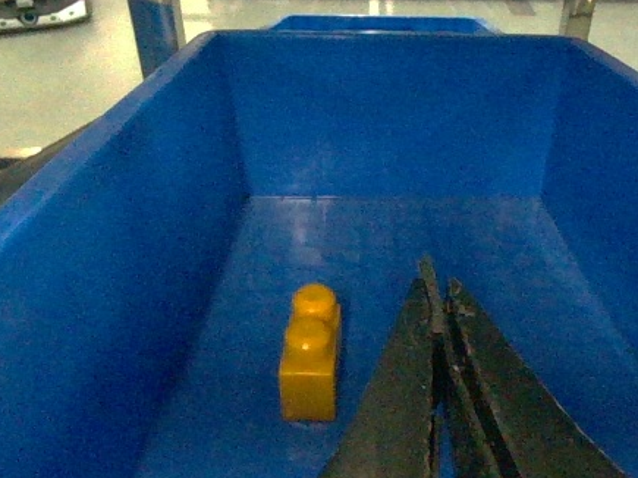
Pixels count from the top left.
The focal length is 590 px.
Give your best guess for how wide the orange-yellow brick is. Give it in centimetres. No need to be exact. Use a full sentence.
Measured across, the orange-yellow brick comes to 3 cm.
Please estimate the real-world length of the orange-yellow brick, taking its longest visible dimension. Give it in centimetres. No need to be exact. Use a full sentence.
At its longest, the orange-yellow brick measures roughly 8 cm.
